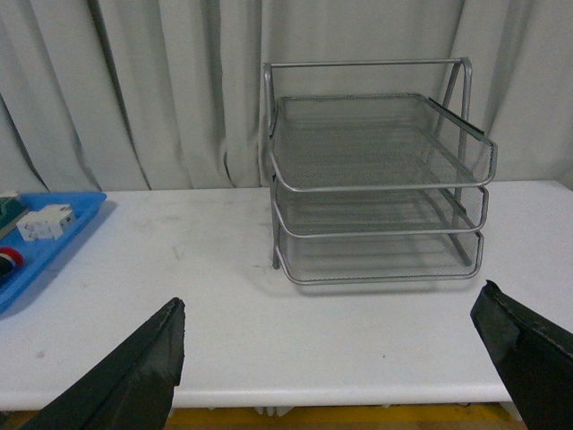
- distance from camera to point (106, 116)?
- around 25.6 inches
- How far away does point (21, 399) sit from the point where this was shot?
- around 14.5 inches
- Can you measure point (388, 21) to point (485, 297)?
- around 24.9 inches
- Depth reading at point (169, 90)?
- around 25.3 inches
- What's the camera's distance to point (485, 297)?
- around 3.8 inches
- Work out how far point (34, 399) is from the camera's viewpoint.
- around 14.4 inches
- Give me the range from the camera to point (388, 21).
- around 23.7 inches
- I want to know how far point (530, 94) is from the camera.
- around 25.6 inches
